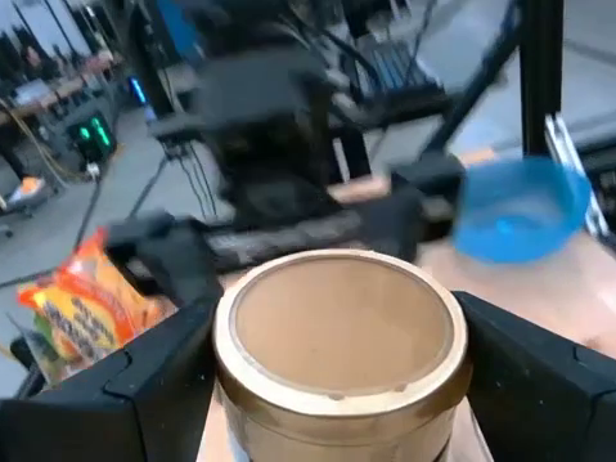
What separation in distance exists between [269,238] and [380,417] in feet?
0.461

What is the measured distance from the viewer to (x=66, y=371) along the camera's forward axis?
534mm

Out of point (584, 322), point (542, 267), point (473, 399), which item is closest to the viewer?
point (473, 399)

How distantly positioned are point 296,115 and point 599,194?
590 mm

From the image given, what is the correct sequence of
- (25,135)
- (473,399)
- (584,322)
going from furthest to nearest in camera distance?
1. (25,135)
2. (584,322)
3. (473,399)

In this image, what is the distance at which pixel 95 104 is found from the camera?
4.874 m

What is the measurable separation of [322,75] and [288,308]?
114mm

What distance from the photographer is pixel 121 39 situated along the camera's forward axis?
2.914ft

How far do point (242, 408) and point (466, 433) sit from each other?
0.334 metres

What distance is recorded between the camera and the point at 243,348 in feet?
0.282

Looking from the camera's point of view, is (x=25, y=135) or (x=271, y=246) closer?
(x=271, y=246)

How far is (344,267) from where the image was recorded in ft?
0.353

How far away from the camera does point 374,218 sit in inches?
7.61

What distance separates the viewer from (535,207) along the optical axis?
0.539 meters

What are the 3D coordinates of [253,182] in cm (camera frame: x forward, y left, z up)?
(20.5, 2.7, 2.4)

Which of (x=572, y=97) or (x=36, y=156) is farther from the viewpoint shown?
(x=36, y=156)

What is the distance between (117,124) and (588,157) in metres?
5.714

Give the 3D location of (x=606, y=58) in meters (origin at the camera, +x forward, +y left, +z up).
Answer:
(2.947, -2.061, 1.192)

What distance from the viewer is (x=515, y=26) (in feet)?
1.552

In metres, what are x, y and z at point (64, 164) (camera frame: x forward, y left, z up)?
(4.319, 2.594, 0.714)

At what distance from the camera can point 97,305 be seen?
0.446 m

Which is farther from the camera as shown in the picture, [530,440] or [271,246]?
[271,246]

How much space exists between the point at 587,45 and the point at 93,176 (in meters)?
4.525
